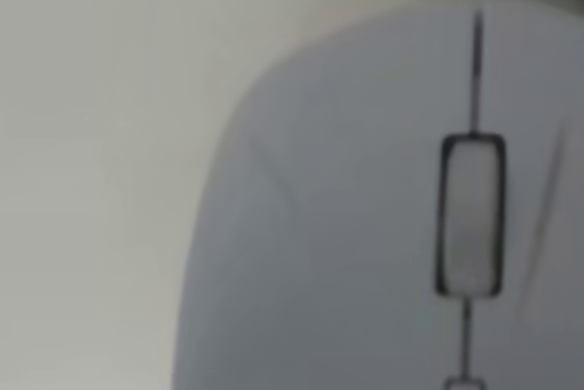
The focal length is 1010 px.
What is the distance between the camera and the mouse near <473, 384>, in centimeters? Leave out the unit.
9.7
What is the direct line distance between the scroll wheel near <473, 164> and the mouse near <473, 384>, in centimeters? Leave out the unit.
2.2
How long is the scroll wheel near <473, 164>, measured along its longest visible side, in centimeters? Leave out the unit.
1.6
